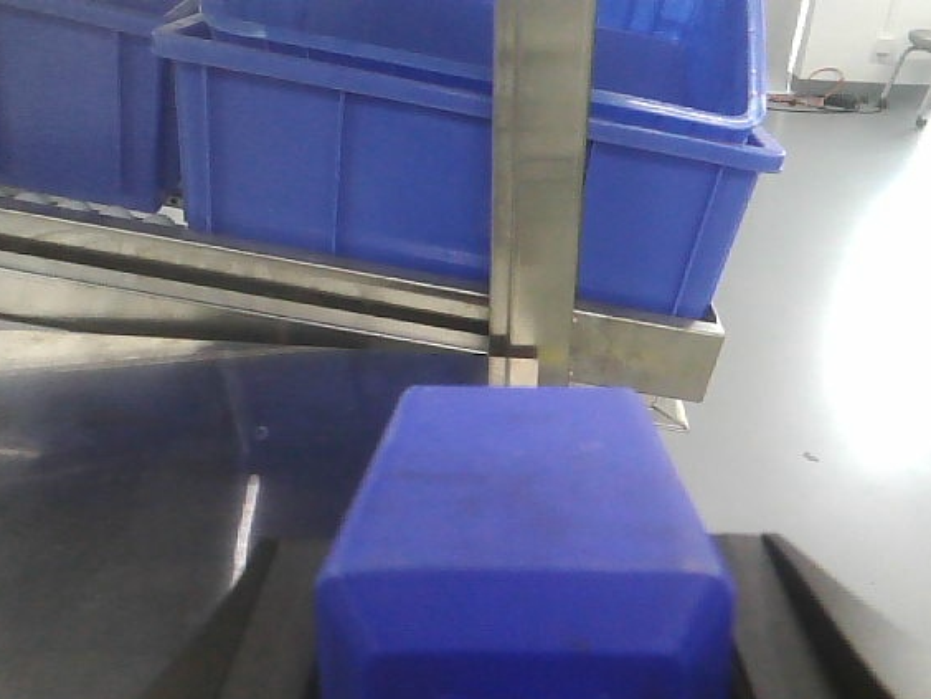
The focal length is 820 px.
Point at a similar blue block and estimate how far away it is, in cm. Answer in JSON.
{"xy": [525, 587], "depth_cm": 7.7}
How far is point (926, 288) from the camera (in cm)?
237.5
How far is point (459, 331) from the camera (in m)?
0.641
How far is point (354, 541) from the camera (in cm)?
8.4
